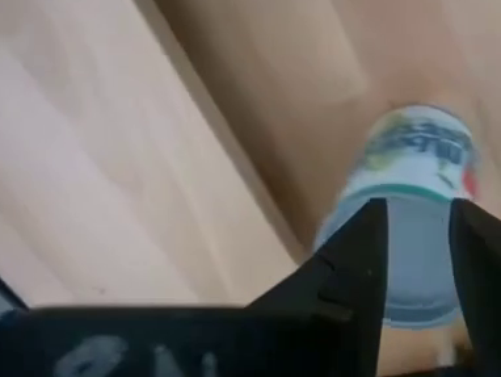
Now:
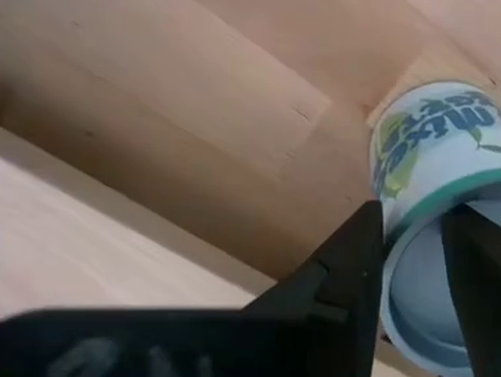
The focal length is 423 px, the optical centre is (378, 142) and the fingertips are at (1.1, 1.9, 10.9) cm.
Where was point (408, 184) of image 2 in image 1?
[385, 169]
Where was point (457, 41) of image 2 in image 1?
[475, 89]
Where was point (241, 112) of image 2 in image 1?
[304, 61]
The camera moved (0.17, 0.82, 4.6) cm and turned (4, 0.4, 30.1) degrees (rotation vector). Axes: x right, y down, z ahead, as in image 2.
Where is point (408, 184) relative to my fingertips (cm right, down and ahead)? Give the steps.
In image 1: (385, 169)
Lens distortion: small
With the camera's turn undone = (385, 169) rotated by (-4, -0.4, -30.1) degrees = (403, 191)
Parallax in y = 191 - 184 = 7 px, too small to triangulate
Depth ≈ 10.1 cm
Right of the camera = (x - centre x) * depth / focal length = (408 - 378) * 10.1 / 423 = 0.7 cm
Down from the camera = (y - centre y) * depth / focal length = (184 - 142) * 10.1 / 423 = 1.0 cm
Offset = (right, down, depth) - fingertips = (0.7, 1.0, 10.1) - (1.1, 1.9, 10.9) = (-0.4, -0.9, -0.8) cm
Between the fingers? maybe
